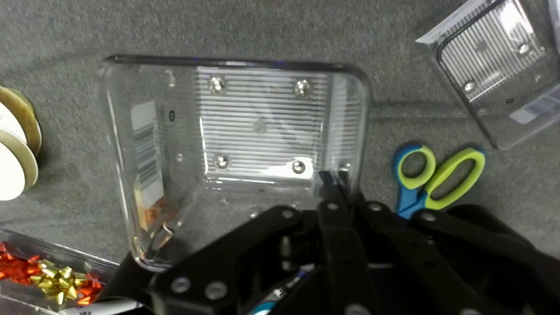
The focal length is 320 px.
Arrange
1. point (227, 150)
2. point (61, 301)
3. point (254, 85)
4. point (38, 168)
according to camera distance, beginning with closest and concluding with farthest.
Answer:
point (254, 85), point (227, 150), point (38, 168), point (61, 301)

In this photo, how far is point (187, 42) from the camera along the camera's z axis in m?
0.305

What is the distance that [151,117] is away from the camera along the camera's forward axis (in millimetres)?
206

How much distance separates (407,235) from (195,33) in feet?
0.894

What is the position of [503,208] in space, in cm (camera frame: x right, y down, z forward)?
(24.9, 5.5, 36.0)

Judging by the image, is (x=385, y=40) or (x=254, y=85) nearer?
(x=254, y=85)

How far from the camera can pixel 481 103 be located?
282 millimetres

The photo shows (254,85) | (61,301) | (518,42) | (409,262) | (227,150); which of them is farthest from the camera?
(61,301)

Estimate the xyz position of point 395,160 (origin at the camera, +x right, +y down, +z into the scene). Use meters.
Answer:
(0.120, 0.001, 0.337)

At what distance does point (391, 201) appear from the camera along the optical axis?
36.6cm

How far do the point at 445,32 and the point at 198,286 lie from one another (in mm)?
288

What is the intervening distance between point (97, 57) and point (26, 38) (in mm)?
70

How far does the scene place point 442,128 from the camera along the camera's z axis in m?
0.323

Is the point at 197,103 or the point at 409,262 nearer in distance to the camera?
the point at 409,262

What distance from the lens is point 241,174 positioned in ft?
0.782

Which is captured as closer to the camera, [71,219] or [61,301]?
[71,219]

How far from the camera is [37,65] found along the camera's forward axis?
32.6 centimetres

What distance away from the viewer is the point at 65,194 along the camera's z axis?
0.396m

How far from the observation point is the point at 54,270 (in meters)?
0.445

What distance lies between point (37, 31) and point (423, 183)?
415 mm

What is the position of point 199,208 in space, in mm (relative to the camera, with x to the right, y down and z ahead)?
(-62, 38, 244)

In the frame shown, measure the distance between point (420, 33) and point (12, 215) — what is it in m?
0.524

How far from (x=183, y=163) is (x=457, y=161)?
0.267m
